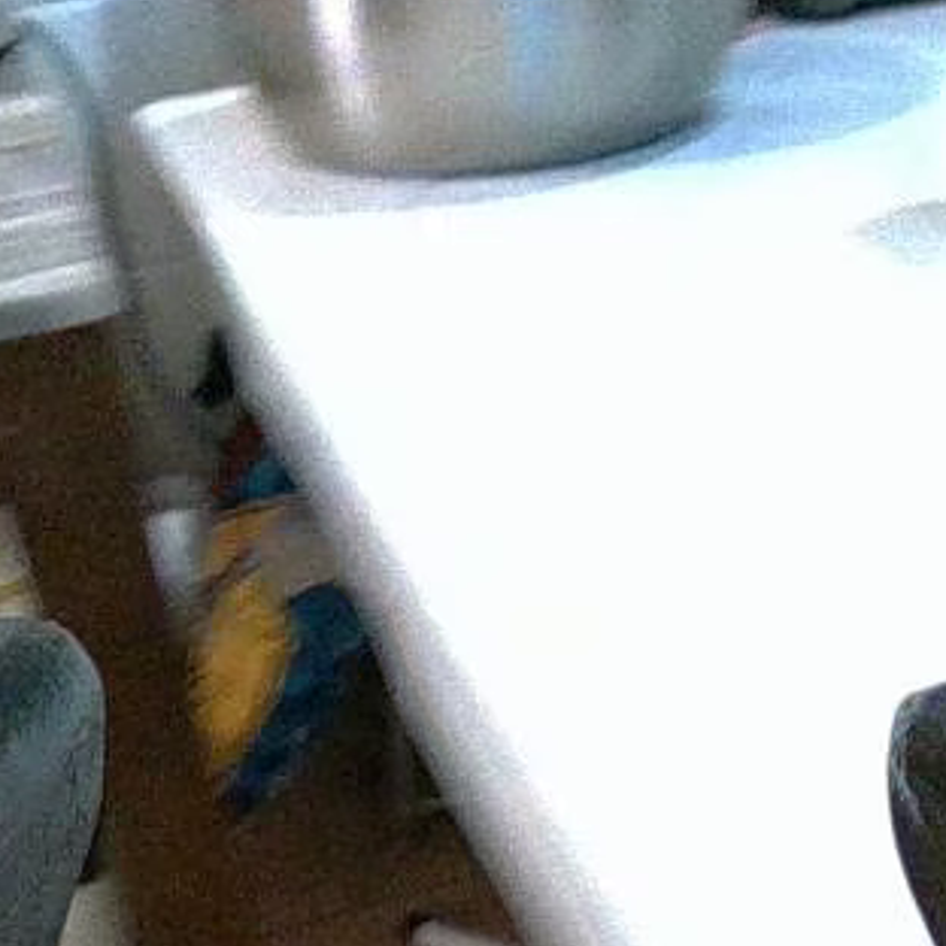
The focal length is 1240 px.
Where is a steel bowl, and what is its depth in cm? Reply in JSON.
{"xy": [422, 37], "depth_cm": 44.7}
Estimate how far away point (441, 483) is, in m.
0.29
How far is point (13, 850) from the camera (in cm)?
8.1
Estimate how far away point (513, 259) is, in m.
0.41
